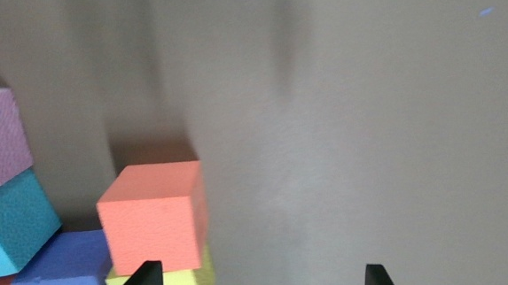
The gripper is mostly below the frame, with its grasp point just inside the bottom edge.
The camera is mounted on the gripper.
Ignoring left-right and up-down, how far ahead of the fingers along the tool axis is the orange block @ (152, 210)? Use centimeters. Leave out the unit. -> 6.3
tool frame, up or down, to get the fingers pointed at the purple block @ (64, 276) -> down
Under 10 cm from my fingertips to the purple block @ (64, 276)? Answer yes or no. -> No
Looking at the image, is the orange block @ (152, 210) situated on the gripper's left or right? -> left
